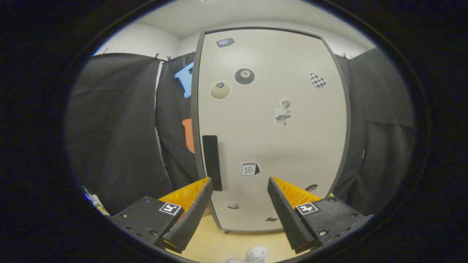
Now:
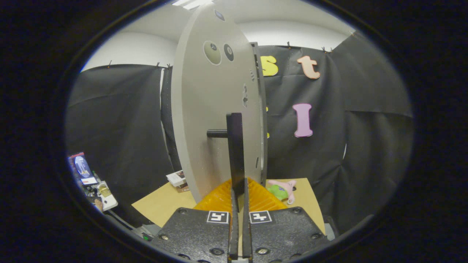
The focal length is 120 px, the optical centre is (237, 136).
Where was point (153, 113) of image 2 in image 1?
[147, 116]
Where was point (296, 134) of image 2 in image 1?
hidden
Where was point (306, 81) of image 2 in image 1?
hidden
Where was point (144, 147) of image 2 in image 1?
[137, 154]
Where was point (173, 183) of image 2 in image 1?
hidden
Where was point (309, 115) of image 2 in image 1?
hidden
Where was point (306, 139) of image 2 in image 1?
hidden
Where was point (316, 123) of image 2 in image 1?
hidden
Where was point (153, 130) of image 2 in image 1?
[146, 136]
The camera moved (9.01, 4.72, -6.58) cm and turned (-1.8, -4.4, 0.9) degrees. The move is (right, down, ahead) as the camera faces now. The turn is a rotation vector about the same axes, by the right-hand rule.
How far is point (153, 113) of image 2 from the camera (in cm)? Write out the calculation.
In image 1: (147, 116)
Lens distortion: too large to triangulate
Depth ~ 95.4 cm
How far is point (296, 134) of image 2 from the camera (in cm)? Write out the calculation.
In image 1: hidden, so can't triangulate
Depth ~ 84.4 cm
